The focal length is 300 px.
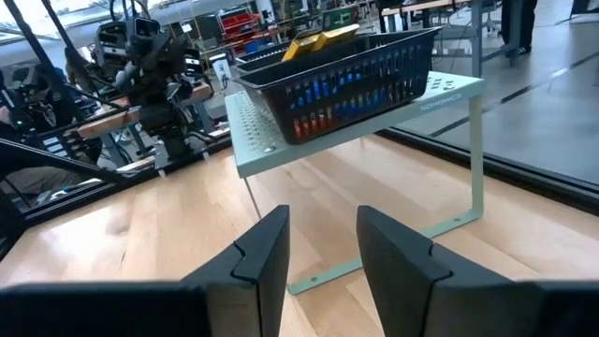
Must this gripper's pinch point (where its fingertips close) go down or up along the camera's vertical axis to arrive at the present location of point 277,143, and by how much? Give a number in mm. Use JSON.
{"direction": "up", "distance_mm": 39}

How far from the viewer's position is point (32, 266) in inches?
19.50

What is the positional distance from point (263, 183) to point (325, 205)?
152mm

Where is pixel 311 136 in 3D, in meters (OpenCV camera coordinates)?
(0.010, -0.025, 0.238)

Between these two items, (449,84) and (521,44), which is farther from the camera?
(521,44)

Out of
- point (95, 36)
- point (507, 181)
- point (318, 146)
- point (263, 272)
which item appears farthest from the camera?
point (95, 36)

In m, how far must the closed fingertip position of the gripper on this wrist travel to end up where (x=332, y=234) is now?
0.274

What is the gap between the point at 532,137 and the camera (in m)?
1.944

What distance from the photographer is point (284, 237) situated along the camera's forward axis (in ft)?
0.271

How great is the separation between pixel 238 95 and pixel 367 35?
0.248 m

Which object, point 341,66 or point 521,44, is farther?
point 521,44

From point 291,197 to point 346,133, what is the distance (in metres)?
0.241

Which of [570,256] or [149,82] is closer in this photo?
[570,256]

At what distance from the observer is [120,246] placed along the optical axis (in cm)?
47.7

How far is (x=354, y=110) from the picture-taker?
241mm

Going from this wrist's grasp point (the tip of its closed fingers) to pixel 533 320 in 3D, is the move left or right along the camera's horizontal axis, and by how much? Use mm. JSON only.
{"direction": "right", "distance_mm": 19}

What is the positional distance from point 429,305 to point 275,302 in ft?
0.117

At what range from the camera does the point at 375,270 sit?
0.287ft

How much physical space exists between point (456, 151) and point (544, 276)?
221 millimetres

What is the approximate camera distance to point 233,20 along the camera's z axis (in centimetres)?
402.3

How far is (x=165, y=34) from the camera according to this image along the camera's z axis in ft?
1.626

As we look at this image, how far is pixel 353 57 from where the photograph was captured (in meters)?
0.219

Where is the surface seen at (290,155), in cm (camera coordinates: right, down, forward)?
(-0.6, -1.0, 24.6)

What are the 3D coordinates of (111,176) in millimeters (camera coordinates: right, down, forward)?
(-422, 20, 685)

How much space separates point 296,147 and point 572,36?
4731mm

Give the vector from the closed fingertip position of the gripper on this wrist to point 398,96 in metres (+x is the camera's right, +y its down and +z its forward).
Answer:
(0.071, -0.076, 0.139)

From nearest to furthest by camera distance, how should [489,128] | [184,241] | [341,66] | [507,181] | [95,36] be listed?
[341,66], [507,181], [184,241], [95,36], [489,128]
